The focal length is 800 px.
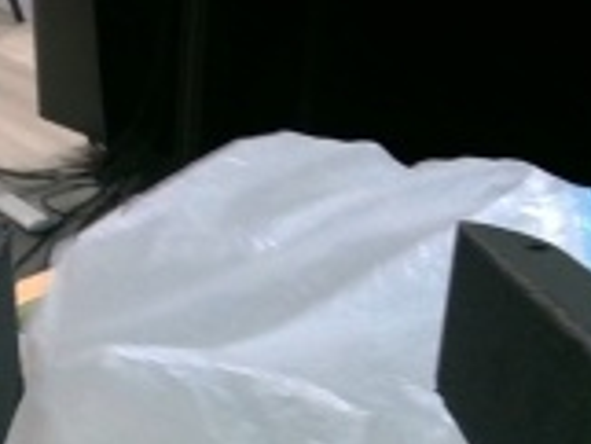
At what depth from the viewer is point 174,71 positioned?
186.7 centimetres

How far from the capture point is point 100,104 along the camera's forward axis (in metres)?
1.958

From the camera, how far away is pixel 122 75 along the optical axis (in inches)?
73.99

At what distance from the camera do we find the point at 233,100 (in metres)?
1.789

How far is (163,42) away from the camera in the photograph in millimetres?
1832

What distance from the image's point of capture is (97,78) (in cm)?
196.0

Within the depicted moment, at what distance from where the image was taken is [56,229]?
6.532 ft

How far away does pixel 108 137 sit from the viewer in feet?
6.540

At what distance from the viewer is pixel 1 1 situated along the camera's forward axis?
387.8cm
